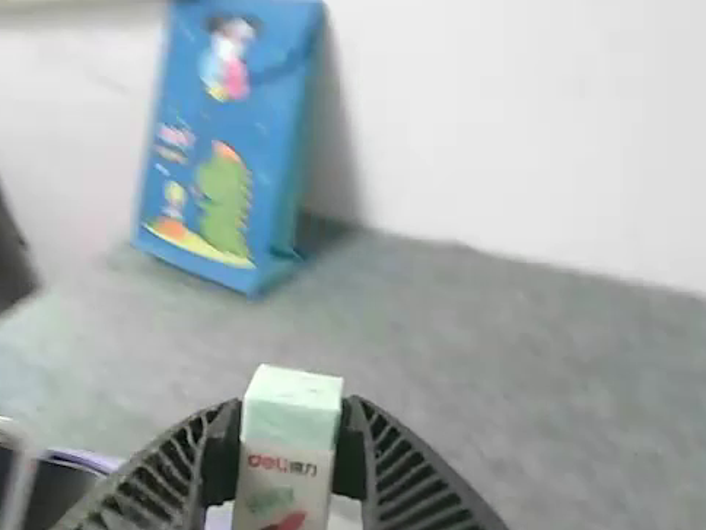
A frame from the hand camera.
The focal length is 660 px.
Looking at the spot at pixel x=161, y=521 and the spot at pixel x=29, y=43, the one further back is the spot at pixel x=29, y=43.
From the lens, the spot at pixel x=238, y=202 is about 62.6 centimeters away.
The range from the camera to the spot at pixel x=291, y=485 is 12.2 centimeters.
The range from the camera to the spot at pixel x=686, y=186 is 49.7 centimeters.
Between the spot at pixel x=503, y=173 and the spot at pixel x=366, y=456, the greater distance from the camera belongs to the spot at pixel x=503, y=173.
